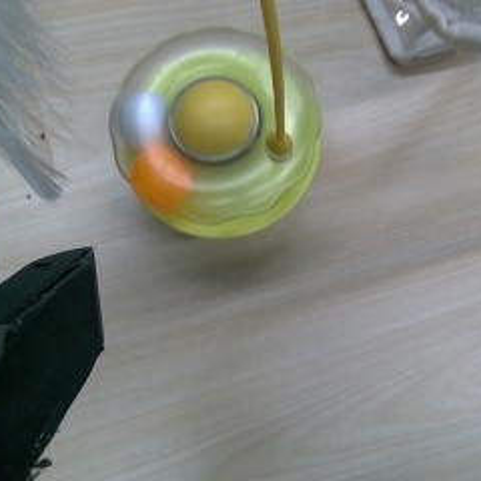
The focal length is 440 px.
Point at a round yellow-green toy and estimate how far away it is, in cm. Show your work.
Position in the image: (219, 137)
Edges: (141, 65), (295, 200)
Span in the image = √((295 - 141)² + (200 - 65)²) = 205 px
True span ≈ 8.4 cm
Depth = focal length × true span / span in the image = 440 × 8.4 / 205 = 18.0 cm
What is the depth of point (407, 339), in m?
0.223
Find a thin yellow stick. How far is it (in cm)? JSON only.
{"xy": [273, 69], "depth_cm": 15.1}
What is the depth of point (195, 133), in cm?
17.0
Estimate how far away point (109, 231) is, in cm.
21.7
